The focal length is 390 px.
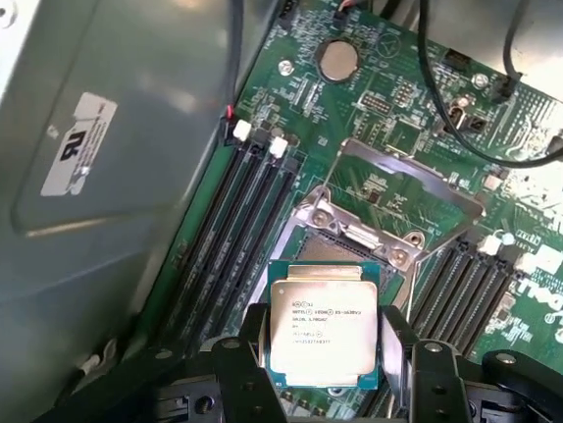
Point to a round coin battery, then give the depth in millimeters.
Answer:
[336, 61], 199 millimeters

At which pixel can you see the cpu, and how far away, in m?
(325, 325), 0.141 m

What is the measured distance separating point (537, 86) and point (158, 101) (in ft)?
0.651

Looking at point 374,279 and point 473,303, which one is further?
point 473,303

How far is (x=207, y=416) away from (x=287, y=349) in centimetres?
4.7

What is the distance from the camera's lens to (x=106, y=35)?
99 millimetres

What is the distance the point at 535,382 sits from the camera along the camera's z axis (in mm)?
87

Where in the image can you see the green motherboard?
(392, 94)

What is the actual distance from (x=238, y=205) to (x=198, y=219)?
0.086 feet

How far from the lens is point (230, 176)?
0.212 metres

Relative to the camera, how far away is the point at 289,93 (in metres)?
0.209

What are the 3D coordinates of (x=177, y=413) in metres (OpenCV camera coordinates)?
(-0.026, 0.050, 0.097)

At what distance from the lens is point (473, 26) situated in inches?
8.12

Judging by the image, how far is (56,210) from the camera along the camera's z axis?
114 mm

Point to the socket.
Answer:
(358, 237)

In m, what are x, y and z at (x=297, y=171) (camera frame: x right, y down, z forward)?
(0.009, -0.022, 0.212)

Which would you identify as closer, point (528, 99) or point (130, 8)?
point (130, 8)

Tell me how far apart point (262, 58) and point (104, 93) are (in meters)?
0.120

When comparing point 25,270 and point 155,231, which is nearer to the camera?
point 25,270

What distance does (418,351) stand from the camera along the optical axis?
4.03 inches

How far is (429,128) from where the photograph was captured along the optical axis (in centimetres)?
20.1
